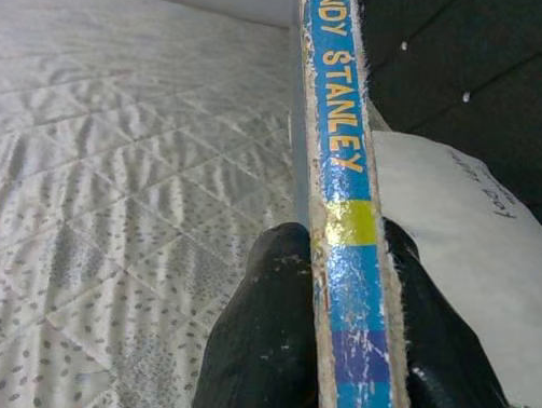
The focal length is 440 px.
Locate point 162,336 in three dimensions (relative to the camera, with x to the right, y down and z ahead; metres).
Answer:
(-0.110, 0.135, 0.451)

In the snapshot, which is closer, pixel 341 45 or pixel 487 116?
pixel 341 45

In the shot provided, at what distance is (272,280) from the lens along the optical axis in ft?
0.229

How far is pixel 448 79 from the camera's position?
0.834 metres

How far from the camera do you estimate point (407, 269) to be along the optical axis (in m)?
0.069

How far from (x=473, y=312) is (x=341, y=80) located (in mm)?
406

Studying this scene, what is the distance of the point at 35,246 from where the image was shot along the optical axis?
1.610 feet

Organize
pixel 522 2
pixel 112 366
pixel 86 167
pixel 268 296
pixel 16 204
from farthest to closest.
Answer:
pixel 522 2, pixel 86 167, pixel 16 204, pixel 112 366, pixel 268 296

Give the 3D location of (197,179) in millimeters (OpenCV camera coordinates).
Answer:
(-108, -36, 665)

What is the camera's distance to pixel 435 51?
874mm

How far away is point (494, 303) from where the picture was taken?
415mm

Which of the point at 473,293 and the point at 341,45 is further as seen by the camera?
the point at 473,293

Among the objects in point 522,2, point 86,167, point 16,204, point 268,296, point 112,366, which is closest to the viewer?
point 268,296

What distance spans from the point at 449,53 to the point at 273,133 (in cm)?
37.7

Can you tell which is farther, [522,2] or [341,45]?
[522,2]

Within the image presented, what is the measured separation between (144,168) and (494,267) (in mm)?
475

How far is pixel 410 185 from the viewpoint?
1.802 feet

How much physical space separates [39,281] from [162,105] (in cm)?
42.0

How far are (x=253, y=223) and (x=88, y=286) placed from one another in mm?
235

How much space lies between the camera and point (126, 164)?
0.643 meters

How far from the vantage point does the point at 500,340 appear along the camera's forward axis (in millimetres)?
391

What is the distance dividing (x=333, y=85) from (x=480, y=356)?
0.049m

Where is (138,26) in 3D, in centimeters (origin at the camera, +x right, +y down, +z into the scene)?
(-29.7, -39.9, 102.1)
